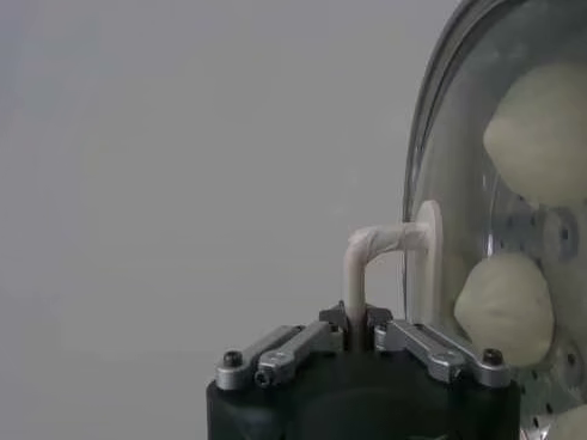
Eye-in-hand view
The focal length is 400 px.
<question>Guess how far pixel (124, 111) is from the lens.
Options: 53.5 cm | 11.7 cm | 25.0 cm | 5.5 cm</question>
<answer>53.5 cm</answer>
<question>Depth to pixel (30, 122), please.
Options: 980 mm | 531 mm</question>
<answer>531 mm</answer>
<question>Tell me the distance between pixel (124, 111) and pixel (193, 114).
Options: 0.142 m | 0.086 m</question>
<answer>0.086 m</answer>
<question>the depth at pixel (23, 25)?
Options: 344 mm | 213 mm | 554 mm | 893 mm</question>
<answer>554 mm</answer>
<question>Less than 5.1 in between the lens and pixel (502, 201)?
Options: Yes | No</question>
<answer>No</answer>
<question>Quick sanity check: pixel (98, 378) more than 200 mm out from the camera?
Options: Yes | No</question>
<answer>Yes</answer>
